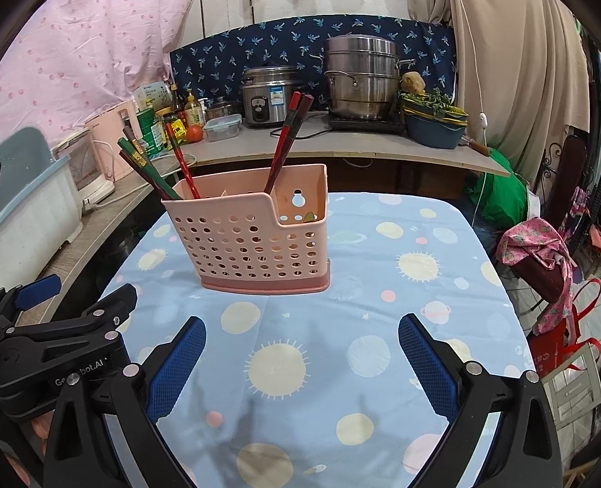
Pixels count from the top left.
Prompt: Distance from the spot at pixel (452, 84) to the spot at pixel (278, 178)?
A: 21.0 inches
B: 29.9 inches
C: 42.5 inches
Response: C

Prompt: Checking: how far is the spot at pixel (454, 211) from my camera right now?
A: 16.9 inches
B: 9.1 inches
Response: A

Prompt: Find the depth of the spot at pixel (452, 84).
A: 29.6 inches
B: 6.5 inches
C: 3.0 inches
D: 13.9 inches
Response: A

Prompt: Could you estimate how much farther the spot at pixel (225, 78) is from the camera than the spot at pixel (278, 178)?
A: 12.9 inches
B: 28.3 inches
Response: B

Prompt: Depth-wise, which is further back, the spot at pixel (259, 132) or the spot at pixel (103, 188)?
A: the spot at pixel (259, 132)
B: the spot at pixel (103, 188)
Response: A

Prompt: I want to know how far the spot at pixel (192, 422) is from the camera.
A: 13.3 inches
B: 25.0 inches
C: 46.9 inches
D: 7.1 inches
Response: D

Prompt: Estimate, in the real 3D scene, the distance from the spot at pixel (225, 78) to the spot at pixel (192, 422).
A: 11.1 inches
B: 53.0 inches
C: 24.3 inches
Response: B

